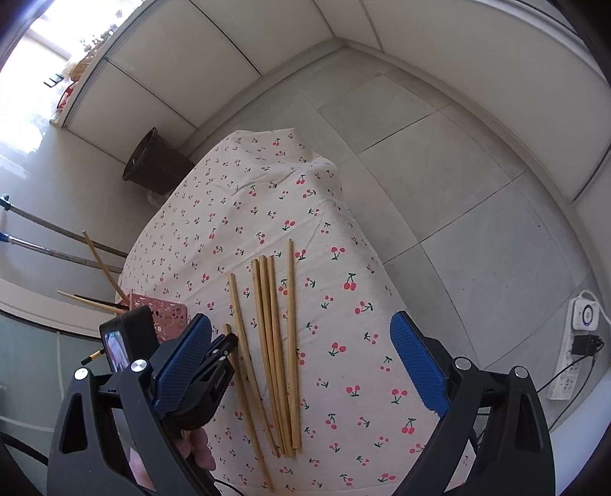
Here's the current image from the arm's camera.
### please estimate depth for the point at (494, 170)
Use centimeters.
The point at (494, 170) lies at roughly 38.9 cm from the camera.

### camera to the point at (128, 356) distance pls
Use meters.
The point at (128, 356) lies at roughly 0.125 m from the camera.

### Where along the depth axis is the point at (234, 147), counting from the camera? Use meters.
The distance from the camera to the point at (234, 147) is 0.387 m.

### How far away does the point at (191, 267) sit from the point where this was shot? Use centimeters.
From the viewpoint of this photo, the point at (191, 267) is 34.6 cm away.

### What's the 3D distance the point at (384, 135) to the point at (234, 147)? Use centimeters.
Between the point at (384, 135) and the point at (234, 147), the distance is 41.4 cm.

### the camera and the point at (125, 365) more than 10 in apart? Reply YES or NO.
NO.

